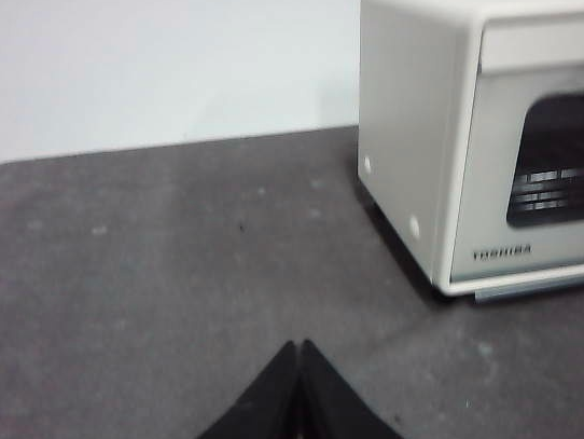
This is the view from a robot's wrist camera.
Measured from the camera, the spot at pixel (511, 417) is 27.4 cm away.
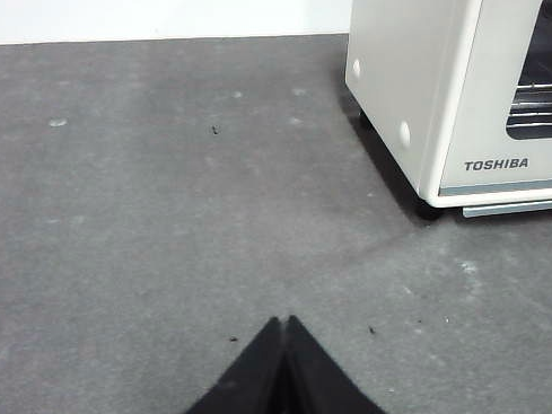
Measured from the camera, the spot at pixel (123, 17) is 67.8 cm away.
